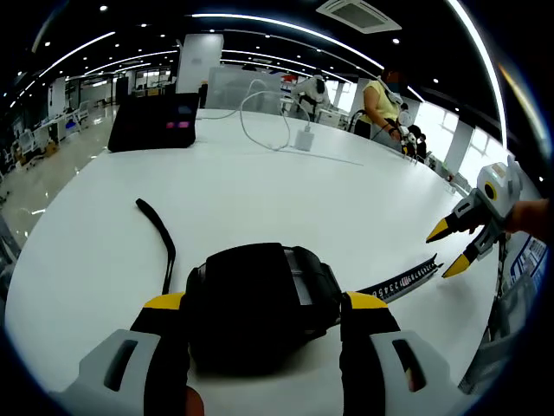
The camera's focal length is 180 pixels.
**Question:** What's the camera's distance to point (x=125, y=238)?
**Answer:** Roughly 15.9 centimetres.

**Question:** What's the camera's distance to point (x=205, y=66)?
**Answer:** Roughly 377.7 centimetres.

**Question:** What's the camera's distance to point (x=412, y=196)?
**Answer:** Roughly 45.3 centimetres.

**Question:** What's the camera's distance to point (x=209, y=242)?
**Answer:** Roughly 18.7 centimetres.

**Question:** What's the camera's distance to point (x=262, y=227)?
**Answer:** Roughly 22.2 centimetres.

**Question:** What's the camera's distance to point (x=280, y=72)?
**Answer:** Roughly 525.5 centimetres.

